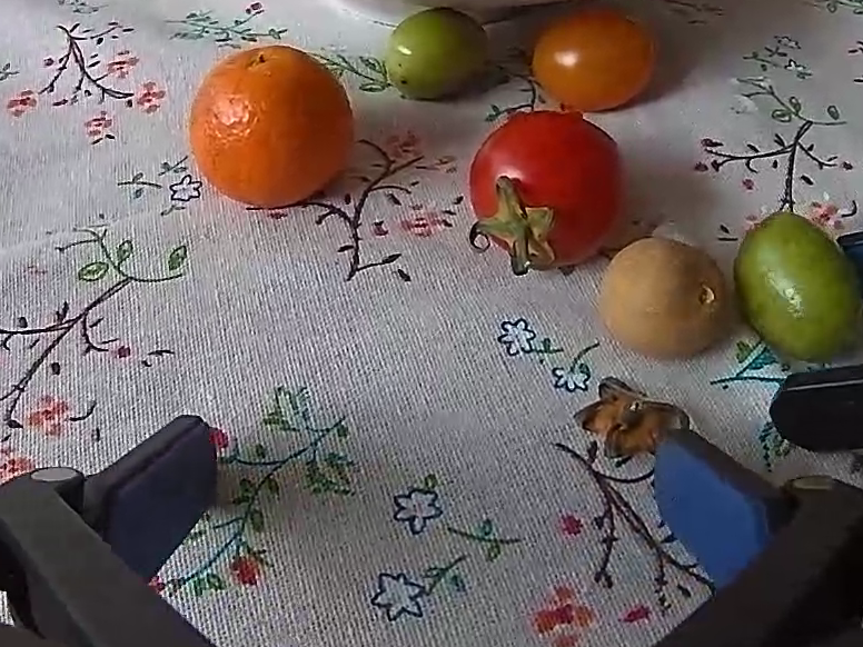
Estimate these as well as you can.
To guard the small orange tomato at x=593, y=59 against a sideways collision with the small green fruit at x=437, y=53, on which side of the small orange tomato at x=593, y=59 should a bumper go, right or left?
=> left
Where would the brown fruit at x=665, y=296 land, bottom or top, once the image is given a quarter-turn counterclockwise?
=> top
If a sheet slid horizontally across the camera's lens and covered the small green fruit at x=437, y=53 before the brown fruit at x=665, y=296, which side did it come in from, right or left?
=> left
